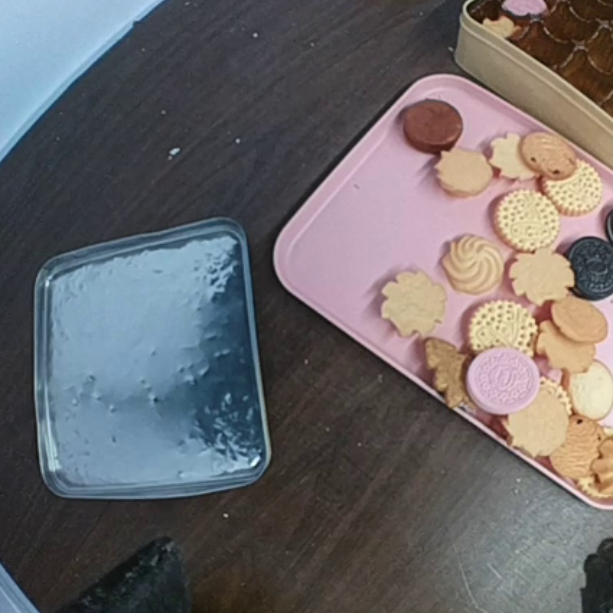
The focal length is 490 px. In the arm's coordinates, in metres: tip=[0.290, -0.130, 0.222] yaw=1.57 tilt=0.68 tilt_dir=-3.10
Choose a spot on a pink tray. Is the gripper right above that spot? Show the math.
Pink tray: at (378, 219)
Spot straight below the gripper: (395, 488)
Error right in the picture ≈ -0.012 m
Error up in the picture ≈ 0.182 m
Picture right, in the arm's axes = (cos(yaw), sin(yaw)) = (cos(1.57), sin(1.57)) = (0.001, 1.000)
Picture up, in the arm's axes = (-sin(yaw), cos(yaw)) = (-1.000, 0.001)
Move = error right × picture right + error up × picture up = -0.012 × (0.001, 1.000) + 0.182 × (-1.000, 0.001) = (-0.182, -0.012) m
Target = tip + move = (0.290, -0.130) + (-0.182, -0.012) = (0.108, -0.142) m
Length of the move = √((-0.182)² + (-0.012)²) = 0.182 m
Lined up (within 0.02 m)? 0.182 ≥ 0.02, so no
